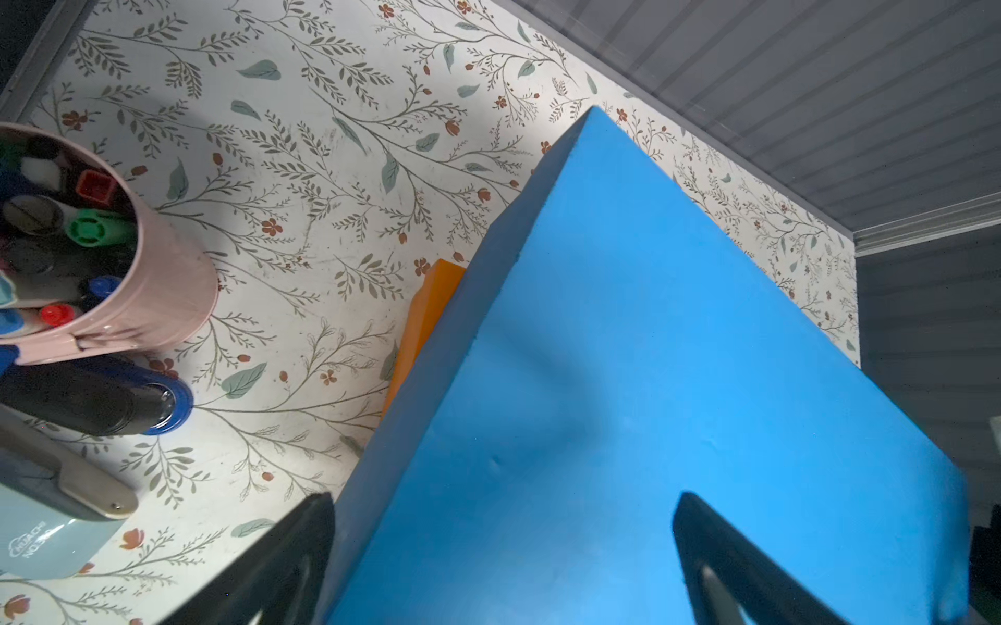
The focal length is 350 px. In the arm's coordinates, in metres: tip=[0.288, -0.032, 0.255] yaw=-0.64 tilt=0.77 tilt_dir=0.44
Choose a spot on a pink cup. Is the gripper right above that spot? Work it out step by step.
Pink cup: pixel (161, 302)
Going straight down, the gripper lands at: (385, 425)
Offset right in the image ≈ -0.138 m
Offset up in the image ≈ 0.076 m
Image right, in the arm's axes = (cos(yaw), sin(yaw)) = (cos(-0.64), sin(-0.64)) = (0.802, -0.597)
Image up, in the arm's axes = (-sin(yaw), cos(yaw)) = (0.597, 0.802)
Move = offset right × image right + offset up × image up = -0.138 × (0.802, -0.597) + 0.076 × (0.597, 0.802) = (-0.065, 0.143) m
Target = tip + move = (0.288, -0.032) + (-0.065, 0.143) = (0.223, 0.111) m
Length of the move = √((-0.065)² + 0.143²) = 0.157 m
Lined up (within 0.02 m)? 0.157 ≥ 0.02, so no
